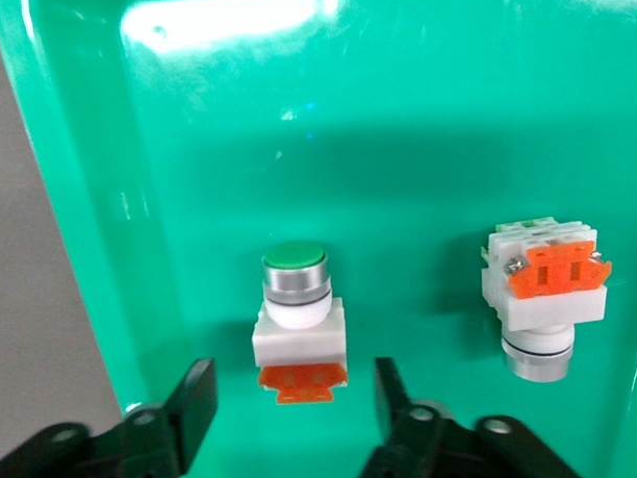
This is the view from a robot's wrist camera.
> In this picture, how far from the camera is the green-capped button @ (297, 316)?
6.2 inches.
> Checking: how far is the surface at (593, 190) from the green-capped button @ (297, 316)?
5.2 inches.
> Which one is deeper in the image, the surface at (428, 230) or the surface at (62, 192)?
The surface at (428, 230).
